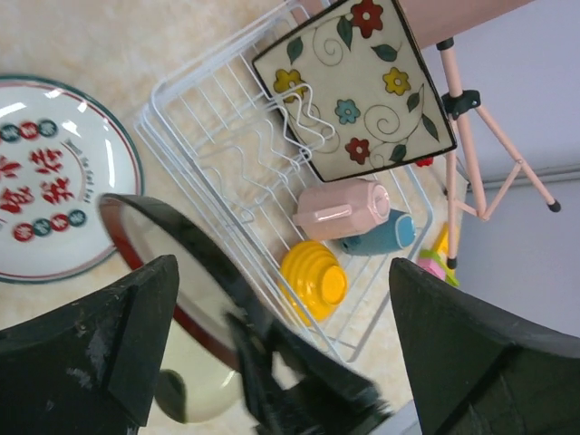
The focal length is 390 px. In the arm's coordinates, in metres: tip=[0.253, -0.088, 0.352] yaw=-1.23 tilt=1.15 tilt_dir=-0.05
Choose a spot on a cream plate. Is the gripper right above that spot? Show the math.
Cream plate: pixel (16, 149)
Where the gripper would land: (71, 268)
Gap right in the image ≈ -0.054 m
Gap up in the image ≈ 0.113 m
Image right, in the arm's axes = (cos(yaw), sin(yaw)) = (cos(-1.23), sin(-1.23)) = (0.334, -0.942)
Image up, in the arm's axes = (-sin(yaw), cos(yaw)) = (0.942, 0.334)
Move = gap right × image right + gap up × image up = -0.054 × (0.334, -0.942) + 0.113 × (0.942, 0.334) = (0.088, 0.089) m
New position = tip + move = (0.253, -0.088) + (0.088, 0.089) = (0.341, 0.001) m
Distance to move = √(0.088² + 0.089²) = 0.125 m
Lined up (within 0.02 m)? 0.125 ≥ 0.02, so no
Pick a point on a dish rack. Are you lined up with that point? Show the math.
Dish rack: pixel (211, 130)
Where the gripper would land: (71, 268)
Gap right in the image ≈ 0.160 m
Gap up in the image ≈ 0.183 m
Image right, in the arm's axes = (cos(yaw), sin(yaw)) = (cos(-1.23), sin(-1.23)) = (0.334, -0.942)
Image up, in the arm's axes = (-sin(yaw), cos(yaw)) = (0.942, 0.334)
Move = gap right × image right + gap up × image up = 0.160 × (0.334, -0.942) + 0.183 × (0.942, 0.334) = (0.226, -0.090) m
New position = tip + move = (0.253, -0.088) + (0.226, -0.090) = (0.479, -0.178) m
Distance to move = √(0.226² + (-0.090)²) = 0.243 m
Lined up (within 0.02 m)? 0.243 ≥ 0.02, so no
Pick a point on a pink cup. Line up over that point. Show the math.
Pink cup: pixel (343, 210)
Where the gripper would land: (71, 268)
Gap right in the image ≈ 0.294 m
Gap up in the image ≈ 0.076 m
Image right, in the arm's axes = (cos(yaw), sin(yaw)) = (cos(-1.23), sin(-1.23)) = (0.334, -0.942)
Image up, in the arm's axes = (-sin(yaw), cos(yaw)) = (0.942, 0.334)
Move = gap right × image right + gap up × image up = 0.294 × (0.334, -0.942) + 0.076 × (0.942, 0.334) = (0.170, -0.252) m
New position = tip + move = (0.253, -0.088) + (0.170, -0.252) = (0.423, -0.340) m
Distance to move = √(0.170² + (-0.252)²) = 0.304 m
Lined up already (within 0.02 m)? 0.304 ≥ 0.02, so no
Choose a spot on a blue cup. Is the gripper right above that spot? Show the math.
Blue cup: pixel (393, 236)
Where the gripper would land: (71, 268)
Gap right in the image ≈ 0.387 m
Gap up in the image ≈ 0.048 m
Image right, in the arm's axes = (cos(yaw), sin(yaw)) = (cos(-1.23), sin(-1.23)) = (0.334, -0.942)
Image up, in the arm's axes = (-sin(yaw), cos(yaw)) = (0.942, 0.334)
Move = gap right × image right + gap up × image up = 0.387 × (0.334, -0.942) + 0.048 × (0.942, 0.334) = (0.174, -0.349) m
New position = tip + move = (0.253, -0.088) + (0.174, -0.349) = (0.427, -0.437) m
Distance to move = √(0.174² + (-0.349)²) = 0.390 m
Lined up (within 0.02 m)? 0.390 ≥ 0.02, so no
